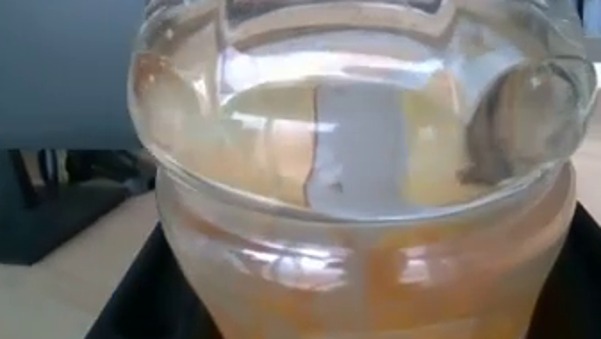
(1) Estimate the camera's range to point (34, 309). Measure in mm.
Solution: 530 millimetres or so.
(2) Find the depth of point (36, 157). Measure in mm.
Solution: 809 millimetres, roughly.
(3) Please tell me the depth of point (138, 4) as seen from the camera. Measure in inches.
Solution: Maybe 22 inches.
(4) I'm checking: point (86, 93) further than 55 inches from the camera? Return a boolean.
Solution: false
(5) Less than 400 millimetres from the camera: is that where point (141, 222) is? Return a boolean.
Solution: false
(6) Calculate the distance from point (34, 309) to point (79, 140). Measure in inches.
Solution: About 7 inches.
